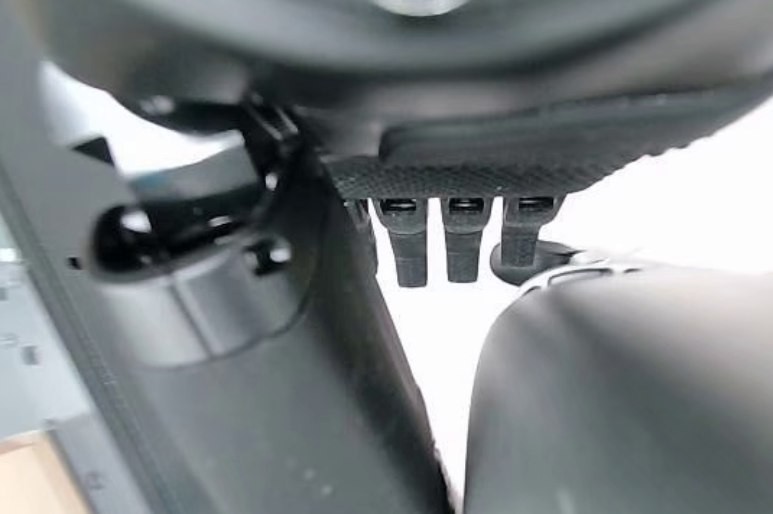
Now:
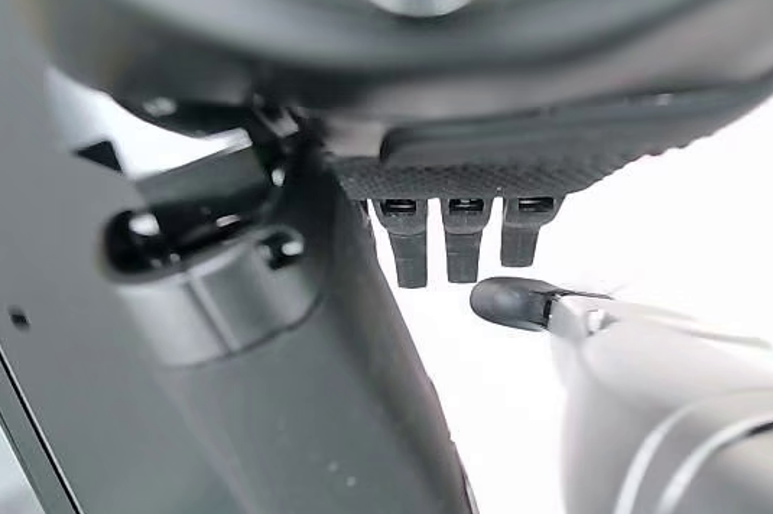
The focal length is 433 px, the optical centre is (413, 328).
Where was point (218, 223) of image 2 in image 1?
on the gripper
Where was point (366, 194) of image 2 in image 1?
on the gripper
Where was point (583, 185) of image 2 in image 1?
on the gripper
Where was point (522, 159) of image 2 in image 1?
on the gripper
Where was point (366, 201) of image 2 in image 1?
on the gripper
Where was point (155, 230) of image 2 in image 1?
on the gripper
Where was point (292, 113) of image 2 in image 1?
on the gripper
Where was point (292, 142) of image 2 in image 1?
on the gripper
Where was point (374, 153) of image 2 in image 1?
on the gripper
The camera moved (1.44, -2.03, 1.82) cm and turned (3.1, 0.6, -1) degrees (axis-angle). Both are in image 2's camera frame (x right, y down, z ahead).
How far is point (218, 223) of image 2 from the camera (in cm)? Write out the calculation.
Match in image 1: it moves with the camera, so can't triangulate
Depth ≈ 5.6 cm
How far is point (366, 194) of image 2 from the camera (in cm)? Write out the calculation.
Match in image 1: it moves with the camera, so can't triangulate
Depth ≈ 8.9 cm
